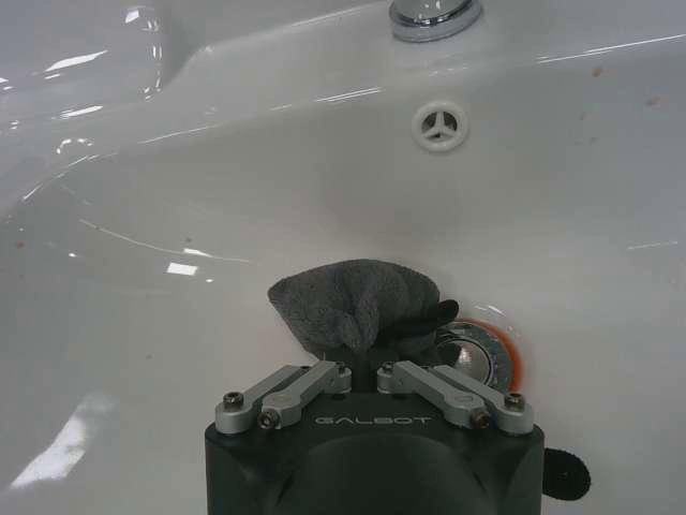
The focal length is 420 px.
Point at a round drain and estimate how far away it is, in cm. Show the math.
Pixel: (440, 123)
Endpoints: (412, 126), (467, 126)
Apparent size = 467 - 412 = 55 px
Actual size ≈ 2.8 cm
Distance from the camera = focal length × actual size / apparent size = 420 × 2.8 / 55 = 21.4 cm
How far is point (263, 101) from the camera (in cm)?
24.0
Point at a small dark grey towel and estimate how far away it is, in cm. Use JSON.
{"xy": [346, 303], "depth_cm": 21.6}
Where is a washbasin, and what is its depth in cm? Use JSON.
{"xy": [247, 156], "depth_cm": 24.6}
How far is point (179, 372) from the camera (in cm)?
26.7
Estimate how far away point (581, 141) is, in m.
0.201
